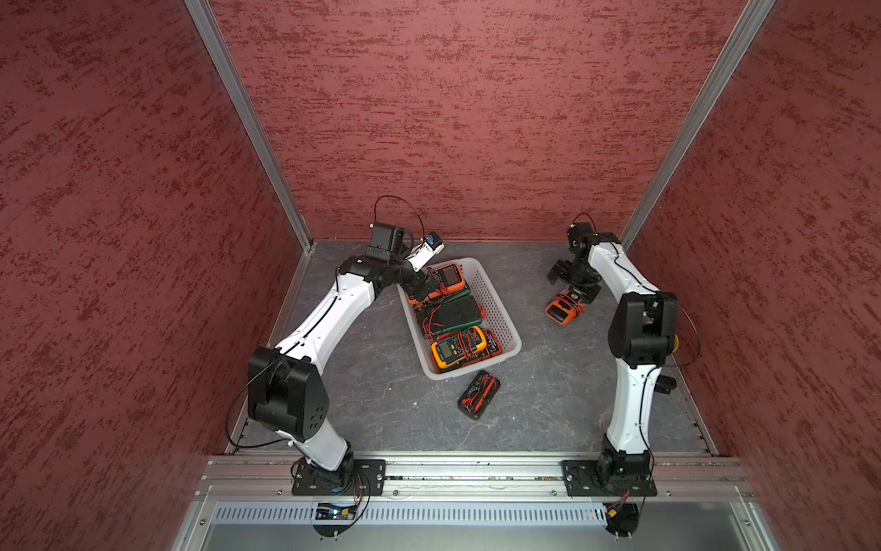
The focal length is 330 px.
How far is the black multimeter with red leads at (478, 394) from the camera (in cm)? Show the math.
Real size ≈ 11.9 cm
Edge pixels: (464, 413), (491, 374)
Apparent size = √((491 - 464)² + (413 - 374)²) = 47 px
Depth = focal length · real size / apparent size = 330 · 11.9 / 47 = 83.6 cm
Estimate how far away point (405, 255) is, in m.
0.72
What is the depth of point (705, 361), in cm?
88.0
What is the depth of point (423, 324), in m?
0.90
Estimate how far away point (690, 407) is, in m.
0.91
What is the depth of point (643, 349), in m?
0.59
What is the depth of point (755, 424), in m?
0.74
